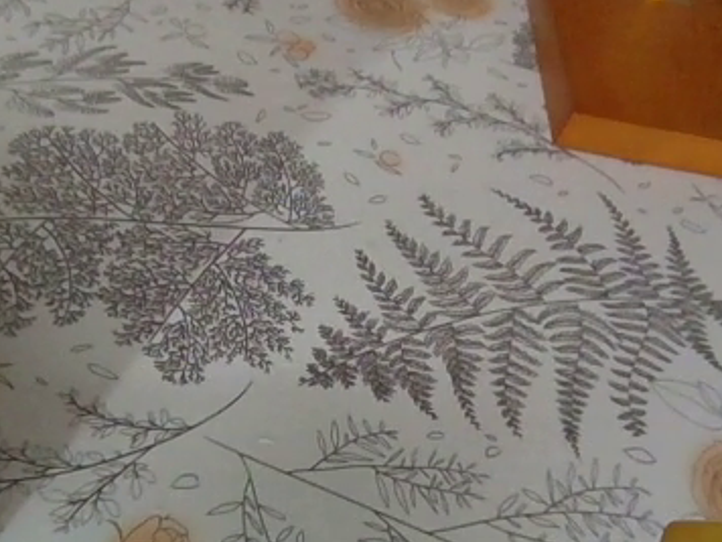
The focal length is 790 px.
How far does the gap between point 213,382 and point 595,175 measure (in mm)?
174

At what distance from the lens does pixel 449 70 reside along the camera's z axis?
33.2 cm

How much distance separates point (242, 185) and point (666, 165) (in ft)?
0.564

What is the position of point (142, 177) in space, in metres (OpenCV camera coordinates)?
(-0.072, -0.031, 0.258)

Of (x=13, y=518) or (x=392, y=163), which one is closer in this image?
(x=13, y=518)

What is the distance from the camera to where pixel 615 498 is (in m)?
0.231

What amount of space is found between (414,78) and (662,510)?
18.4cm

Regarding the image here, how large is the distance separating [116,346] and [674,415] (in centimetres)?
17.1

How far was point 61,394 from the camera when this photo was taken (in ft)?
0.679

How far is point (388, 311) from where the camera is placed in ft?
0.821

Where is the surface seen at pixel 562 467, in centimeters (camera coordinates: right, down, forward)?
(5.8, 5.6, 23.3)

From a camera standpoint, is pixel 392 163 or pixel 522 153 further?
pixel 522 153

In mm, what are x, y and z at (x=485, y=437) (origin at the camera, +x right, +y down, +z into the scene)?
(36, 48, 232)

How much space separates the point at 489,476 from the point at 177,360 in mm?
93

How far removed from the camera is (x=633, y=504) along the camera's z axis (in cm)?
23.1

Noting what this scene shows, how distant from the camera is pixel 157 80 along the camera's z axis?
0.942ft

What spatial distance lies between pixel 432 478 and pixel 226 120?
144mm

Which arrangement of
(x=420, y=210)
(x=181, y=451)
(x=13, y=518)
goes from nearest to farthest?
1. (x=13, y=518)
2. (x=181, y=451)
3. (x=420, y=210)

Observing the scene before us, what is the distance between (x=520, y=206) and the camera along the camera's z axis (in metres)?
0.293

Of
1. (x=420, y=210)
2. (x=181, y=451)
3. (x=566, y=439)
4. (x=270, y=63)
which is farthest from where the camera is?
(x=270, y=63)

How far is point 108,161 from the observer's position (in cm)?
25.8

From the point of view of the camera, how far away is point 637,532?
0.742ft
